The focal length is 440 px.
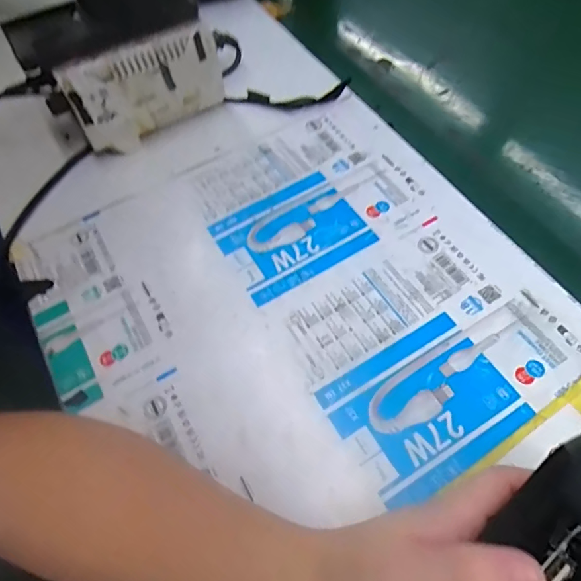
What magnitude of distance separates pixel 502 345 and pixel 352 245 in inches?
5.55

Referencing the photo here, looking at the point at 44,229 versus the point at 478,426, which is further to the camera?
the point at 44,229

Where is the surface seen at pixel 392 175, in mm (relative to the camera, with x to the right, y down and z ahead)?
(96, -109, 412)

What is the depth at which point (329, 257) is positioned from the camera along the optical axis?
1.233 ft

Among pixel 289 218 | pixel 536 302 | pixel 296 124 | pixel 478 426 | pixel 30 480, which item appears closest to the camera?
pixel 30 480

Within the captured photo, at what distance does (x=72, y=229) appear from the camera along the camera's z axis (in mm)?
416

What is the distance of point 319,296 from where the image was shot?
1.168ft

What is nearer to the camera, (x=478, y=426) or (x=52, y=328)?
(x=478, y=426)

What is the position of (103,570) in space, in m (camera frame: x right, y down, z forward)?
(-0.107, 0.160, 0.250)

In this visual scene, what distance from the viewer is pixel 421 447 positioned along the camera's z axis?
0.960 ft

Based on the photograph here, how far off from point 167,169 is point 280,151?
11.6 centimetres

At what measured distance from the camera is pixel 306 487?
287 mm

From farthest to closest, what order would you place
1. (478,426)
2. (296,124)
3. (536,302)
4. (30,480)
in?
1. (296,124)
2. (536,302)
3. (478,426)
4. (30,480)

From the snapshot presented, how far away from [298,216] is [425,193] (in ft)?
0.387

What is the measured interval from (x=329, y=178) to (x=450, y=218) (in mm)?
116

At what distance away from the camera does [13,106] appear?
468mm

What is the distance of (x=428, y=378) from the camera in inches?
12.42

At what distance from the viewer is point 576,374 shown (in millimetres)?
308

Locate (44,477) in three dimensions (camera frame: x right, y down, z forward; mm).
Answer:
(-145, 110, 257)

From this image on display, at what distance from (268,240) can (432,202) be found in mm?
151

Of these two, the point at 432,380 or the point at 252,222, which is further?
the point at 252,222

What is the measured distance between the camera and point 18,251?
41.2 cm

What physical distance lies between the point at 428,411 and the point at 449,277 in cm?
11.3
